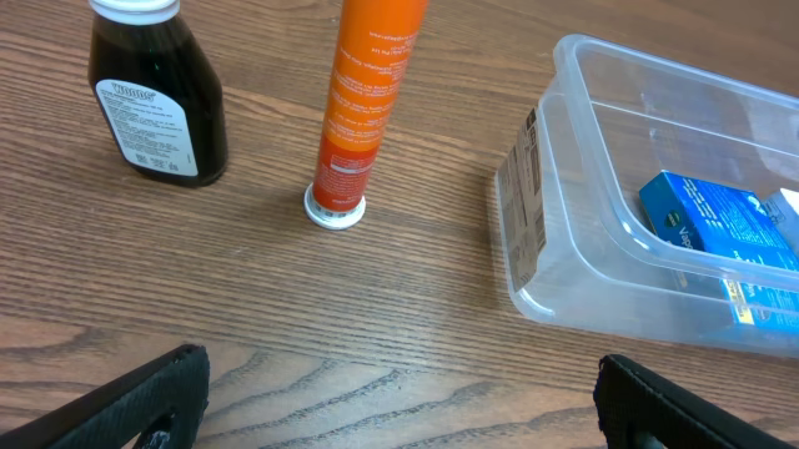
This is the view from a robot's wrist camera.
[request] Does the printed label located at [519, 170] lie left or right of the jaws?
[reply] Right
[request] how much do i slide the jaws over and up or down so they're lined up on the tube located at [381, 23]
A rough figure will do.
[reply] Left 1 cm, then up 7 cm
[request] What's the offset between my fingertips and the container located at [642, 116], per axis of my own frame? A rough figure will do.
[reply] Right 15 cm, then up 2 cm, then forward 18 cm
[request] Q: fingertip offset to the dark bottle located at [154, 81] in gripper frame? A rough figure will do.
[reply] Left 10 cm, then up 5 cm, then forward 9 cm
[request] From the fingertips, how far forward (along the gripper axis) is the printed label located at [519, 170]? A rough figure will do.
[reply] About 15 cm
